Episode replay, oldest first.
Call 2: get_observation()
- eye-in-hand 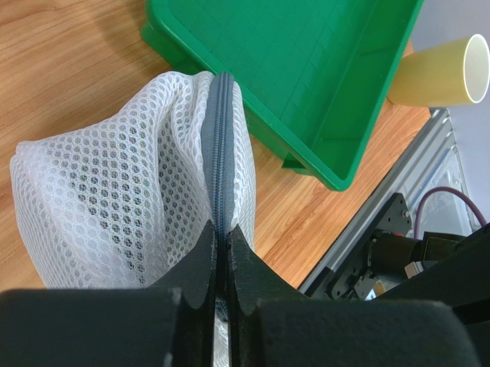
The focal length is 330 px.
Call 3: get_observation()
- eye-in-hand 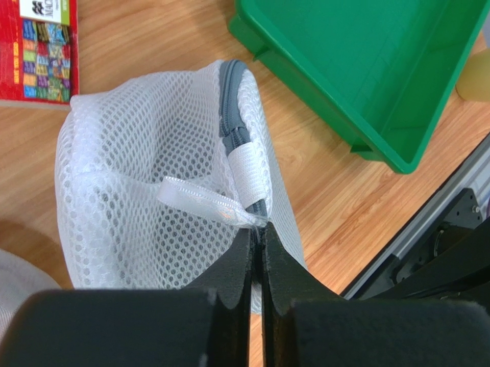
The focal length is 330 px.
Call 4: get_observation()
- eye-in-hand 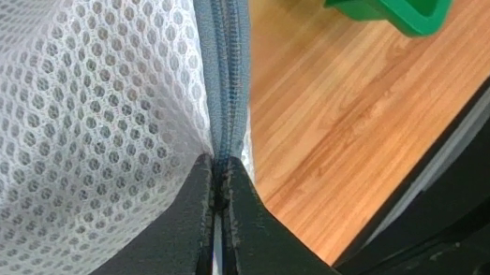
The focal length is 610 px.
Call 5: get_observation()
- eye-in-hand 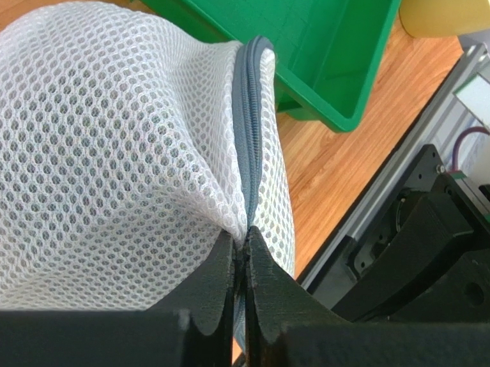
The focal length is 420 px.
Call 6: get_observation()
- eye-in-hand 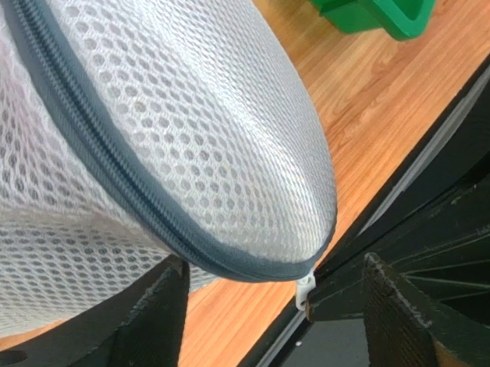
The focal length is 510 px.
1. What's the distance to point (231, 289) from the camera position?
Roughly 32.0 centimetres
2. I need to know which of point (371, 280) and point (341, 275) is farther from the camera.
Point (341, 275)
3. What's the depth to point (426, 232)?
Roughly 16.1 centimetres
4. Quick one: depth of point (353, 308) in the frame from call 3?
Roughly 3.2 centimetres
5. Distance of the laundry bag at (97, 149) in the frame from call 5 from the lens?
Roughly 13.3 centimetres
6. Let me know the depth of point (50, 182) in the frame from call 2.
Roughly 13.6 centimetres
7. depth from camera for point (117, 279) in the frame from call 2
Roughly 13.3 centimetres
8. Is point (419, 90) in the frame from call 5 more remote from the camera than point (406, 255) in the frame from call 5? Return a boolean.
True
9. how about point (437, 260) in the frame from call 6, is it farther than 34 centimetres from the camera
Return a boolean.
False
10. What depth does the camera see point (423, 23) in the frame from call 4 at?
Roughly 35.0 centimetres
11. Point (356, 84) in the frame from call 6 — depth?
Roughly 38.2 centimetres
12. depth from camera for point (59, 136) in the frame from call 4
Roughly 14.9 centimetres
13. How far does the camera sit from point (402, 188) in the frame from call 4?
Roughly 43.6 centimetres
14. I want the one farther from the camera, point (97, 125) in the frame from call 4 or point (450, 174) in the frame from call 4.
Point (450, 174) in the frame from call 4
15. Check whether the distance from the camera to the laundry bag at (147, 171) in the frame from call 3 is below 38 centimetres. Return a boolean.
True
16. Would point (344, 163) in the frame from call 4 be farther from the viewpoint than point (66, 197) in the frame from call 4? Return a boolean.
True
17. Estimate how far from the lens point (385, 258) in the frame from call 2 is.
Roughly 43.3 centimetres
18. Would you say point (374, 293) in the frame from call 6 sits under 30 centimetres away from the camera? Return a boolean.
True
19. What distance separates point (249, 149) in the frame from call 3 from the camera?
Roughly 14.1 centimetres
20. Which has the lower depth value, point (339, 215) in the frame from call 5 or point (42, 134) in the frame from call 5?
Point (42, 134) in the frame from call 5
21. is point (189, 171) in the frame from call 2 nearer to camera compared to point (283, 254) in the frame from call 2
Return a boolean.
True
